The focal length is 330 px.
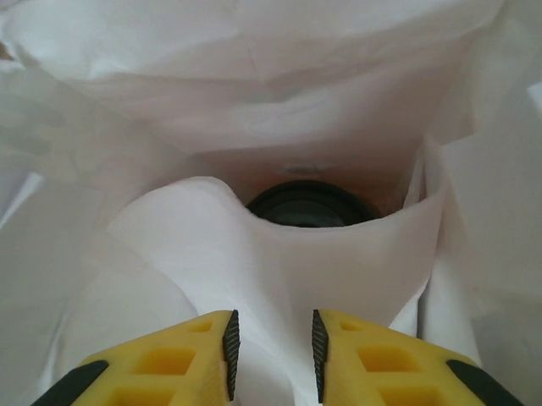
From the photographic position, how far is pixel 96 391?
0.181 ft

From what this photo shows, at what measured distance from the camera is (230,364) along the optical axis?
83 mm

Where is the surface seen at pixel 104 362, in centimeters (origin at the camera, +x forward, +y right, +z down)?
(6.4, -3.3, 3.2)

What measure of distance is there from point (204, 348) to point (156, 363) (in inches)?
0.47

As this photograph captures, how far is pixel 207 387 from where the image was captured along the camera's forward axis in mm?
60

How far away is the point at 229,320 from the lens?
0.083 metres

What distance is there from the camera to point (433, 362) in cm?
6.3

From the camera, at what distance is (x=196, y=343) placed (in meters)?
0.071

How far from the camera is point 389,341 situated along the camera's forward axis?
0.071 m

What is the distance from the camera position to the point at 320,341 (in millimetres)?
83

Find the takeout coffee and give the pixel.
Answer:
(311, 205)

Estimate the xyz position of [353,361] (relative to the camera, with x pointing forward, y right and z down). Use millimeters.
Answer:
(64, 15, 31)

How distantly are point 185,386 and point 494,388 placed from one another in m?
0.052

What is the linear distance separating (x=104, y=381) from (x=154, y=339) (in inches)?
0.60
